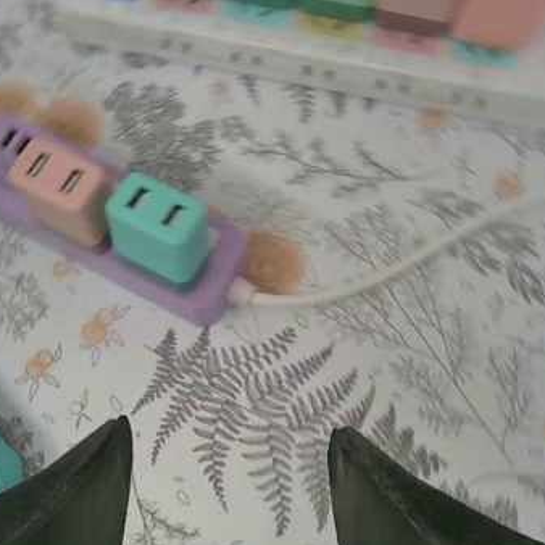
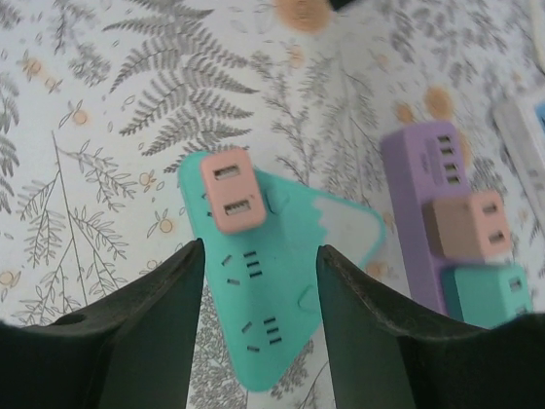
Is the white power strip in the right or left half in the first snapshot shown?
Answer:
right
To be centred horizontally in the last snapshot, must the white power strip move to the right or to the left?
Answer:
left
